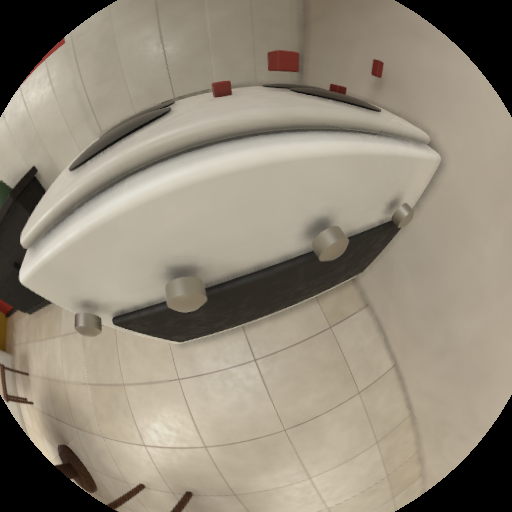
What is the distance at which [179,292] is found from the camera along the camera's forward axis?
0.243 m

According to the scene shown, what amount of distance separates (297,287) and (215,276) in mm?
290

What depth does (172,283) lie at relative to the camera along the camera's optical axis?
0.829 feet

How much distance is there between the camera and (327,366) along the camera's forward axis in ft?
2.468

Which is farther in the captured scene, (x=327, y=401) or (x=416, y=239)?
(x=327, y=401)

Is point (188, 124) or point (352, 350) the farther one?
point (352, 350)

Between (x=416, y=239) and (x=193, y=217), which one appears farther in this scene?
(x=416, y=239)

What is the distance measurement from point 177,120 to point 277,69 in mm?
302

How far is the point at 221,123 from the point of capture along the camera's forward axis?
16.7 cm

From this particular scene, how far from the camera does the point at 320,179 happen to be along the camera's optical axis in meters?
0.231

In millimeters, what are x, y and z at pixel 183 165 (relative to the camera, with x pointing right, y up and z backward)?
(-81, 101, -166)

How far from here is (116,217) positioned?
0.159 m

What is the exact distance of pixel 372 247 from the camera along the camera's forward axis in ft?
1.725

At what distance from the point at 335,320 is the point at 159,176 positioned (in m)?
1.021

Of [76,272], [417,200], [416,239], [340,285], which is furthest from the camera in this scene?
[340,285]

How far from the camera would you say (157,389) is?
2.275 feet

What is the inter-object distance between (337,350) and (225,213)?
37.05 inches

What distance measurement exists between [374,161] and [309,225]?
0.582ft

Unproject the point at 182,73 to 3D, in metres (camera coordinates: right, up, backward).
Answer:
(-0.359, 0.891, -0.463)

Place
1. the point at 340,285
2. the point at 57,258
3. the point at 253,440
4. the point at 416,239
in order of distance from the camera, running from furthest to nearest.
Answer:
the point at 340,285, the point at 253,440, the point at 416,239, the point at 57,258

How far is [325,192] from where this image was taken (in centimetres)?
25.8

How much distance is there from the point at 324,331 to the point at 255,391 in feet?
1.615

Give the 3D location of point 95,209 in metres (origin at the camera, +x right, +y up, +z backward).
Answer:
(-0.199, 0.058, -0.148)
